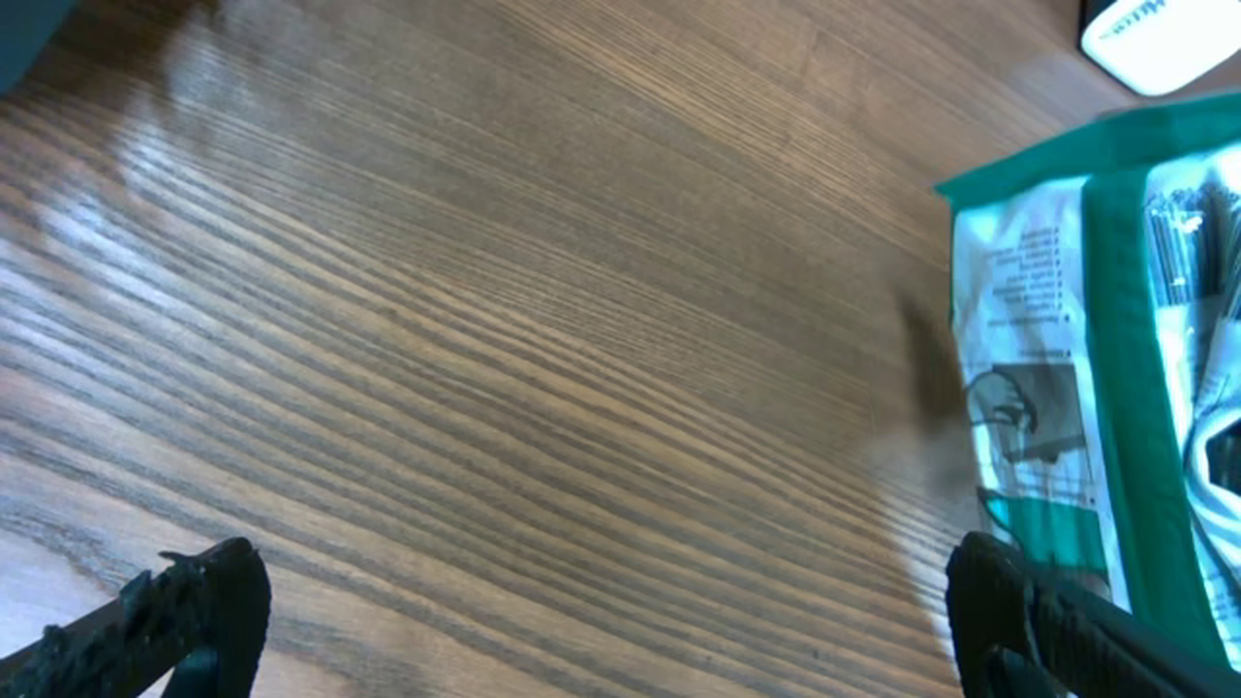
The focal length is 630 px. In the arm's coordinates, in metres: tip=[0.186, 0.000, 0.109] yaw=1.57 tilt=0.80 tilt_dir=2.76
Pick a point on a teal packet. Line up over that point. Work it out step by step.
Teal packet: pixel (1096, 222)
Spot straight below the gripper: (479, 543)
Gap right in the picture ≈ 0.167 m
Gap up in the picture ≈ 0.100 m
Picture right, in the arm's axes = (cos(yaw), sin(yaw)) = (cos(1.57), sin(1.57)) = (0.001, 1.000)
Picture up, in the arm's axes = (-sin(yaw), cos(yaw)) = (-1.000, 0.001)
Move = gap right · picture right + gap up · picture up = 0.167 · (0.001, 1.000) + 0.100 · (-1.000, 0.001) = (-0.100, 0.167) m
Goal = tip + move = (0.186, 0.000) + (-0.100, 0.167) = (0.086, 0.167) m
Length of the move = √((-0.100)² + 0.167²) = 0.195 m
Lined up before moving (within 0.02 m)? 0.195 ≥ 0.02, so no
